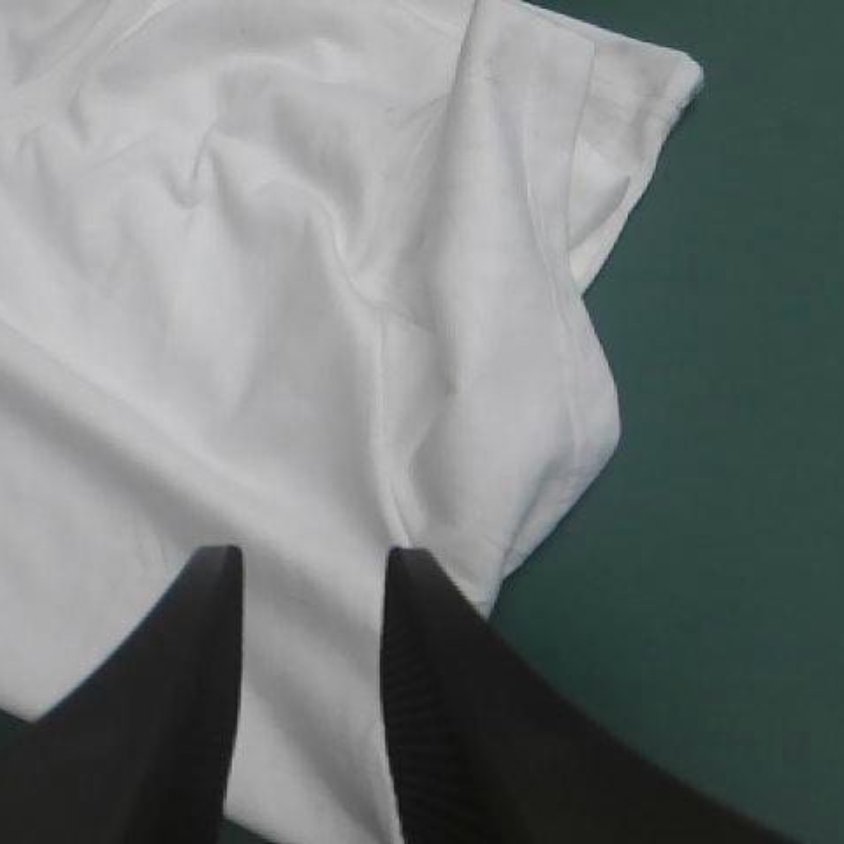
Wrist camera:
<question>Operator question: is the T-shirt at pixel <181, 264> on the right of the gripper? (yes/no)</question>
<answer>No.</answer>
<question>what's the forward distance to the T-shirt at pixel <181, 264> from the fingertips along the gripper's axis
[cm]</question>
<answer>22.4</answer>
